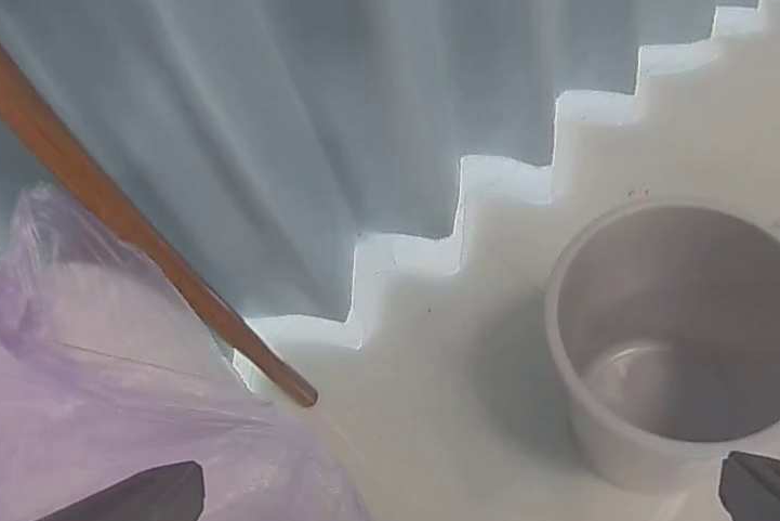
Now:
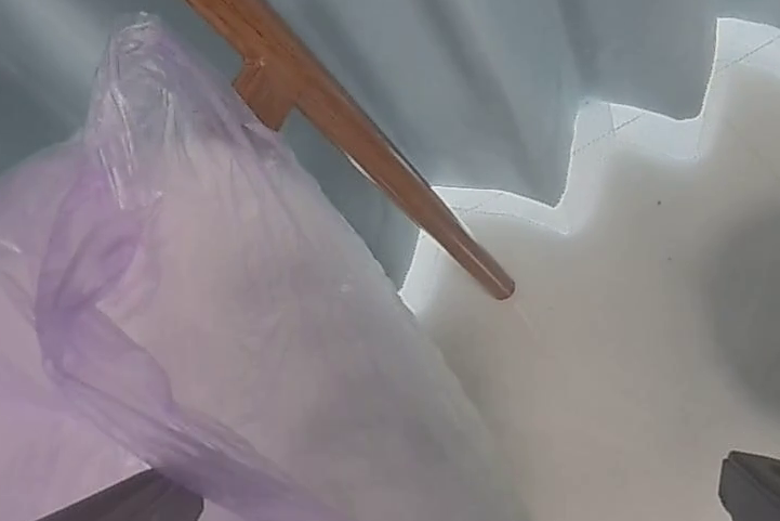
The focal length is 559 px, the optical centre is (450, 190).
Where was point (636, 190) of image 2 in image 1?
[410, 302]
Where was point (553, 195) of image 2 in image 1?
[341, 314]
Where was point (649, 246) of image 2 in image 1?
[424, 345]
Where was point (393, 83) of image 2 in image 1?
[198, 233]
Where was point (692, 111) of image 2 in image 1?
[446, 232]
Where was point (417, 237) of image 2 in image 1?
[235, 355]
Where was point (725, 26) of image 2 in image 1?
[467, 163]
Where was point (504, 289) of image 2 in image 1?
[309, 398]
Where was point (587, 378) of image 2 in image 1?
[388, 460]
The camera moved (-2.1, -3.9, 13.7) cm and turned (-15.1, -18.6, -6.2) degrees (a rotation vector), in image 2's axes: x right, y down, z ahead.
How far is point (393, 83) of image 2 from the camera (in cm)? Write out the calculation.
Same point in image 1: (198, 233)
Lens distortion: too large to triangulate
Depth by eye ≈ 49.0 cm
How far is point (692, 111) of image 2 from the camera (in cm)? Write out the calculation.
Same point in image 1: (446, 232)
Lens distortion: too large to triangulate
Depth by eye ≈ 55.9 cm
